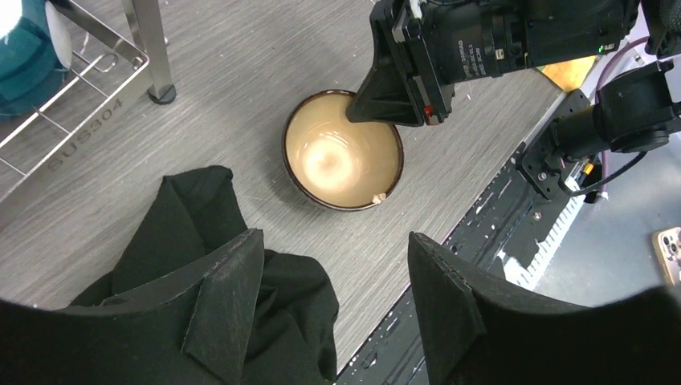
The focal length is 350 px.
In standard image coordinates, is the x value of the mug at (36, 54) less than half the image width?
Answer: yes
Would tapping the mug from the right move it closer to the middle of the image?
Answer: no
